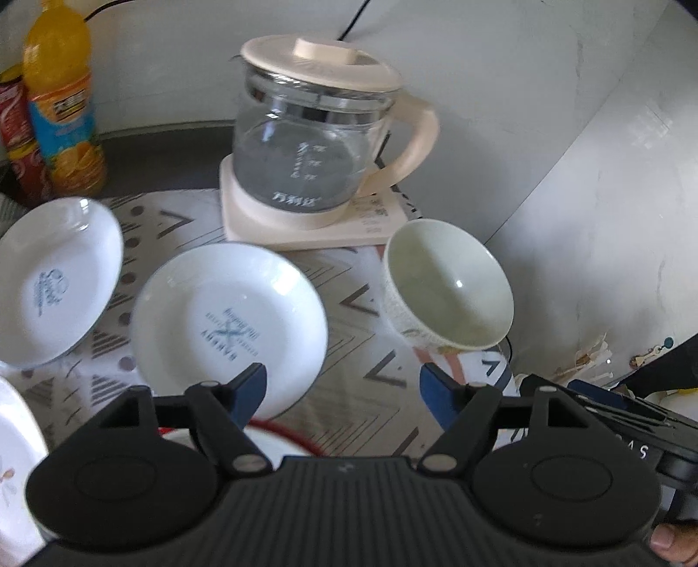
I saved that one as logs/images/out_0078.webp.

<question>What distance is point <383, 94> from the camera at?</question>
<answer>Depth: 241 millimeters.</answer>
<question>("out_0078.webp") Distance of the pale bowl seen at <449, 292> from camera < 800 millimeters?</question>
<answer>Yes</answer>
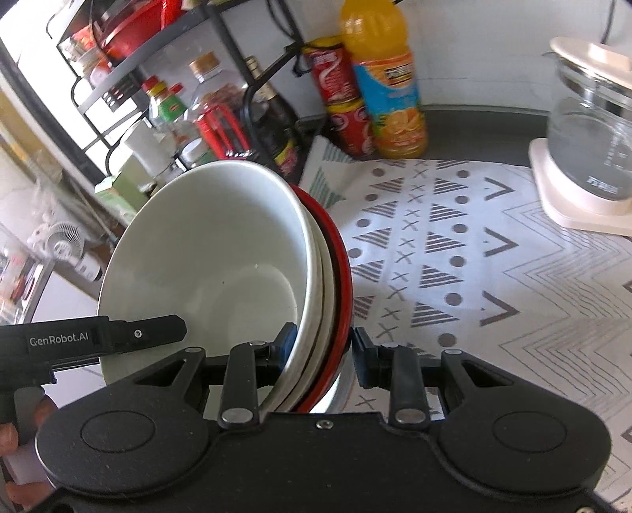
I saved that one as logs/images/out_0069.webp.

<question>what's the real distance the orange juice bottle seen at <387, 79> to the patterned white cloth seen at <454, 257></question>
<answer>Around 238 millimeters, point to point.</answer>
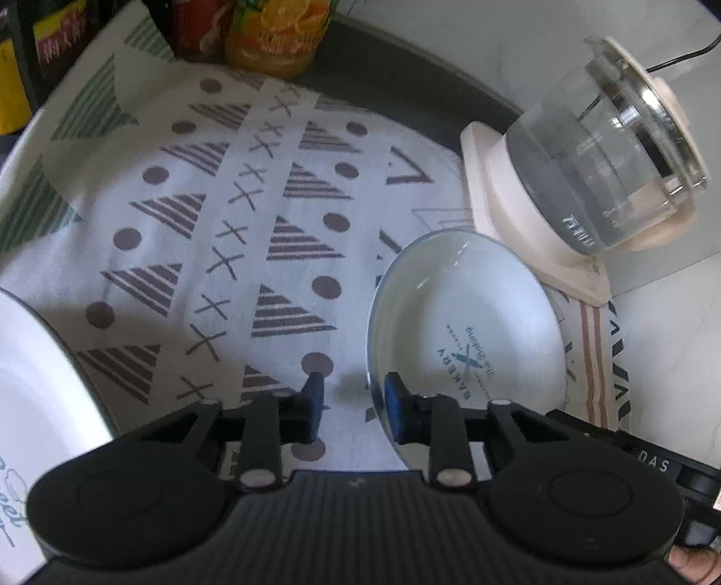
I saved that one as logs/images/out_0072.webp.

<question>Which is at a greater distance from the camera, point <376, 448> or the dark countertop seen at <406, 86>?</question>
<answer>Farther: the dark countertop seen at <406, 86></answer>
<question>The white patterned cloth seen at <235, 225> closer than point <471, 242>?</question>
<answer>Yes</answer>
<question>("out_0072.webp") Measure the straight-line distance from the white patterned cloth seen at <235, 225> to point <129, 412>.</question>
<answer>Looks like 123 millimeters.</answer>
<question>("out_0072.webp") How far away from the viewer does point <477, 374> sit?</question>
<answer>227 millimeters, roughly.</answer>
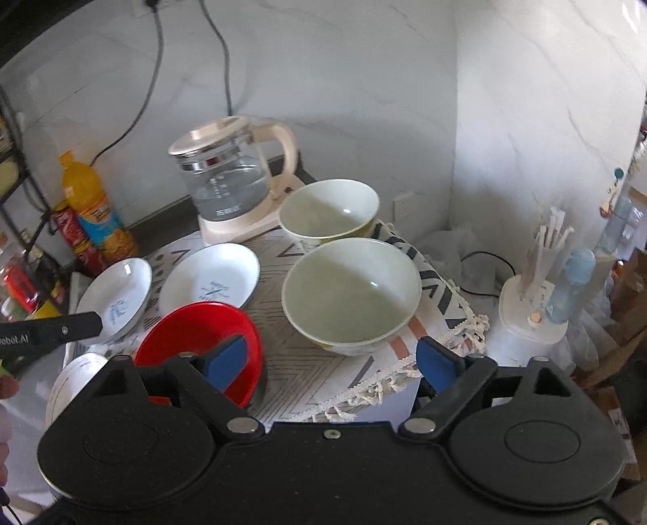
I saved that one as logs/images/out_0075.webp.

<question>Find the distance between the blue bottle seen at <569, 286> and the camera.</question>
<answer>I'd say 502 millimeters.</answer>
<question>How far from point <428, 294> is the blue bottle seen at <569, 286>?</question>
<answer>Looks like 401 millimeters.</answer>
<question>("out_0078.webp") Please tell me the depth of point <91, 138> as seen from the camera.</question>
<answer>Roughly 265 millimeters from the viewpoint.</answer>
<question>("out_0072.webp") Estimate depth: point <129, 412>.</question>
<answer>It's 132 millimeters away.</answer>
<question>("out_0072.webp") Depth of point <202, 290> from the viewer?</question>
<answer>The camera is 171 millimeters from point <202, 290>.</answer>
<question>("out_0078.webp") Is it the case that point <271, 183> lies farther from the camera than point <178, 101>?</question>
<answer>No</answer>
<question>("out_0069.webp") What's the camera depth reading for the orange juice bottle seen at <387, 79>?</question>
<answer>318 millimeters from the camera.</answer>
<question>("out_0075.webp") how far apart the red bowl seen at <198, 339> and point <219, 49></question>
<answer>Roughly 558 millimeters.</answer>
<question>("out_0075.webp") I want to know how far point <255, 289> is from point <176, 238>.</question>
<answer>About 274 millimeters apart.</answer>
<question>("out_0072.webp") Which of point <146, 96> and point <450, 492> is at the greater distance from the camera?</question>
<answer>I'd go with point <146, 96>.</answer>
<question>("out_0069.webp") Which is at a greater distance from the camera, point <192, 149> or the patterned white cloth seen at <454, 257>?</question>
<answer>Point <192, 149> sits farther back.</answer>
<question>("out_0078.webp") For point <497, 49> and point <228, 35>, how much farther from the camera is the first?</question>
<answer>About 102 millimeters.</answer>
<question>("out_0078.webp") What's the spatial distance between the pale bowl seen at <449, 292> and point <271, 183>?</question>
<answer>I get 247 millimeters.</answer>
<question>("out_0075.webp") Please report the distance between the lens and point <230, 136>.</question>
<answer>About 427 millimeters.</answer>
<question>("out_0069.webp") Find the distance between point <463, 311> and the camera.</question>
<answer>277 millimeters, roughly.</answer>
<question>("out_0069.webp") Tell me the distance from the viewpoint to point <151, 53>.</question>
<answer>Around 248 millimeters.</answer>
